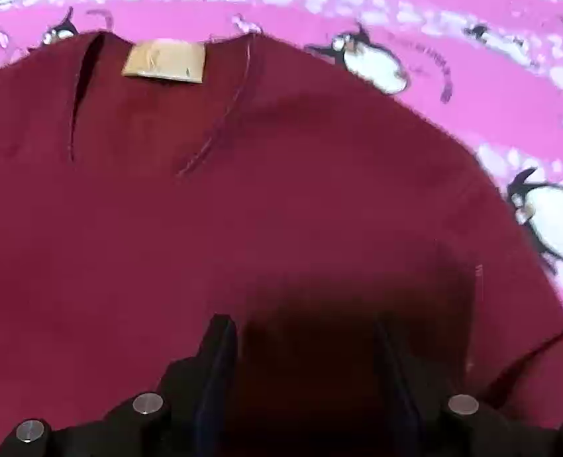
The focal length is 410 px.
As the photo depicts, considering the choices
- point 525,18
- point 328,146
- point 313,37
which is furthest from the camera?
point 525,18

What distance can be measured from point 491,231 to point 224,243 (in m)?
0.107

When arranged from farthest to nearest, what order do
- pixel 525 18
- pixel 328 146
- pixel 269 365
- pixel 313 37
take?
pixel 525 18, pixel 313 37, pixel 328 146, pixel 269 365

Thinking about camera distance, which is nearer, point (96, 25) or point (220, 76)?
point (220, 76)

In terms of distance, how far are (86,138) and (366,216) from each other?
149 mm

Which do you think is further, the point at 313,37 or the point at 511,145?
the point at 313,37

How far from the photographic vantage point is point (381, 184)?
0.159 metres

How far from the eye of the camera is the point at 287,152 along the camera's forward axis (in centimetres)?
16.7

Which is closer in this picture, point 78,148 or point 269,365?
point 269,365

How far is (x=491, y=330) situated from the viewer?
0.458 ft

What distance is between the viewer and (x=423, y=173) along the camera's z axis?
0.154 metres

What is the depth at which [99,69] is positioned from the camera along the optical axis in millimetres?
198

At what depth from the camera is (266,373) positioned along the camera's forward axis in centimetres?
13.6

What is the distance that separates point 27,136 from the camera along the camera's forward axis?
0.207 m

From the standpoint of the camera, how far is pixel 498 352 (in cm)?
13.7

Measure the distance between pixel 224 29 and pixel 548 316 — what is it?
0.679 ft

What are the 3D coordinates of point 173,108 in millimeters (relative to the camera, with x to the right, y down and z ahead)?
(-52, -57, 183)

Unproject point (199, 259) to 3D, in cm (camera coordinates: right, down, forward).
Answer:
(-3.3, 1.3, 16.0)

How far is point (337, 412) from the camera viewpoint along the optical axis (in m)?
0.128

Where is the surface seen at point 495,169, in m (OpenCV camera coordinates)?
(0.098, -0.027, 0.167)

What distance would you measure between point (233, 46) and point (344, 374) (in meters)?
0.151

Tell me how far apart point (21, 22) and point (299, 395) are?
300 mm

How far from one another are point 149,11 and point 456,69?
0.588 feet
